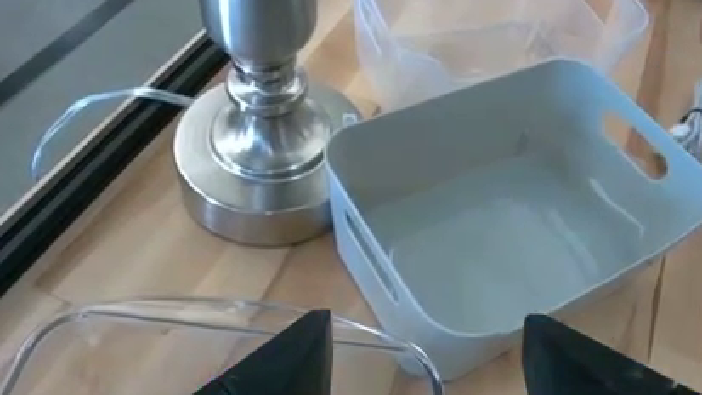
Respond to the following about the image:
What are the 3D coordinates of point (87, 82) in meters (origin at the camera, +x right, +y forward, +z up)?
(-0.819, 1.783, 0.354)

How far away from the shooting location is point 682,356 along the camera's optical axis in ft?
1.03

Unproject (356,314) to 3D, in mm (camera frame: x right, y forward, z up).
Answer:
(3, 326, -70)

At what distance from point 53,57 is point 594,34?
1.83 m

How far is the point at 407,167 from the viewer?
35.7 centimetres

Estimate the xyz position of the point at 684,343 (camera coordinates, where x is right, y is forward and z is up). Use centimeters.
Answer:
(20.5, 32.1, -8.9)

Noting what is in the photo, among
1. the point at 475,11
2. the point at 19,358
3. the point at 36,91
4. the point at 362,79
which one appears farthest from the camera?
the point at 36,91

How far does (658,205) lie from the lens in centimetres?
33.4

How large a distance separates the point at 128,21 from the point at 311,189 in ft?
6.22

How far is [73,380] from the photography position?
295 mm

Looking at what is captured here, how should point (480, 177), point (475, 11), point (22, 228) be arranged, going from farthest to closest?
point (475, 11) > point (480, 177) > point (22, 228)

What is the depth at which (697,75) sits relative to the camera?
0.48m

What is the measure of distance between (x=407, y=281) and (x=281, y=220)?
86mm

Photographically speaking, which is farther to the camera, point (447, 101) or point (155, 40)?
point (155, 40)

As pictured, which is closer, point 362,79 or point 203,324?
point 203,324

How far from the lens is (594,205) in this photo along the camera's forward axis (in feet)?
1.26

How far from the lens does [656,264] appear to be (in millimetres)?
356

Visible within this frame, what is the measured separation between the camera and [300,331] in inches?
3.79

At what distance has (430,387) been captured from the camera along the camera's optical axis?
299 millimetres

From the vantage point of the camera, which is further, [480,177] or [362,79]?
[362,79]

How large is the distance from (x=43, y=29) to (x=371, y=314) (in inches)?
78.78

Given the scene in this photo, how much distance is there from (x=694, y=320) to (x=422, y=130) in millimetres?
210

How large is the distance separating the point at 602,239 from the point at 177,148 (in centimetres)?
28.7
